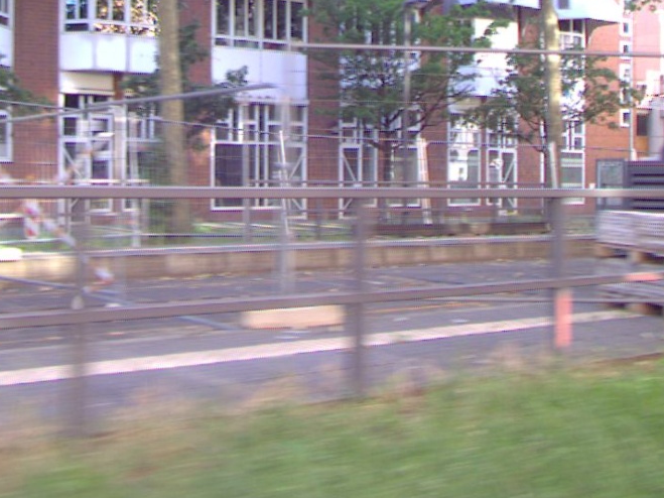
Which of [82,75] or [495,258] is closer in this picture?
[495,258]

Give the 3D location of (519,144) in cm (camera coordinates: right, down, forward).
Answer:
(783, -432, 4280)

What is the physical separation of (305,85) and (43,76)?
9981 millimetres

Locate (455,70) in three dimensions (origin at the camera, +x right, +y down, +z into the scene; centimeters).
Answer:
(483, -686, 3970)

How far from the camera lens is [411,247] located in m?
16.6

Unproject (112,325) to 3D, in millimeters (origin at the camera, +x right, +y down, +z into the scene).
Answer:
(-2012, 658, 8932)

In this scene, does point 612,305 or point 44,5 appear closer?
point 612,305

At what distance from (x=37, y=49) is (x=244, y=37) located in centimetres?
765

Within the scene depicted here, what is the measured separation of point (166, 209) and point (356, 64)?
56.4 feet

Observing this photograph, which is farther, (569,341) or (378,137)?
(378,137)

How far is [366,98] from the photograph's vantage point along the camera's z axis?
3151 centimetres

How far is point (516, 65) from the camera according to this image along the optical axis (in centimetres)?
4235

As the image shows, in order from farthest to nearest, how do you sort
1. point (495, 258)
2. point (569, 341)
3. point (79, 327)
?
point (495, 258), point (79, 327), point (569, 341)

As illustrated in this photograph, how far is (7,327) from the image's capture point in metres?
8.56

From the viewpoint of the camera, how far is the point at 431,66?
1343 inches

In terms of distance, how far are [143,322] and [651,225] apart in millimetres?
4399

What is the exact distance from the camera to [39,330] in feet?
27.9

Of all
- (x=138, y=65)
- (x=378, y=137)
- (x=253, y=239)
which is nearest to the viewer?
(x=253, y=239)

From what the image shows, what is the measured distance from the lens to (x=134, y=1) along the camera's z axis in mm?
34581

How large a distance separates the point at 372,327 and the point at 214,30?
29.1 metres

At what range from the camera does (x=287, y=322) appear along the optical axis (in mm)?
6819

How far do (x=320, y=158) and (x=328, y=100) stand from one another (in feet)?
15.9

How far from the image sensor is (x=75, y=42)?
96.8 ft
